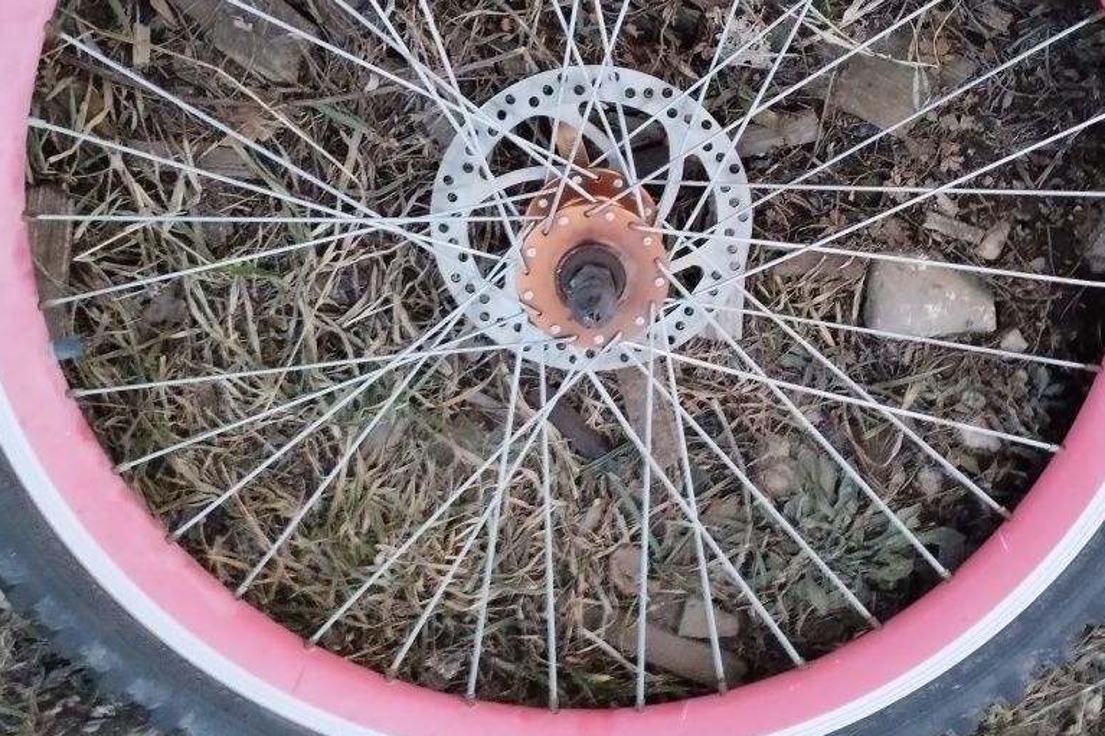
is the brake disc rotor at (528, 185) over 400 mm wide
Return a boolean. false
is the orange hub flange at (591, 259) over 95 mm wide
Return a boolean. false
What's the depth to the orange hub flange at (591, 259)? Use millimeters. About 903 mm.
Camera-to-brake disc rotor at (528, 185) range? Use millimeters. Roughly 966 mm from the viewpoint.
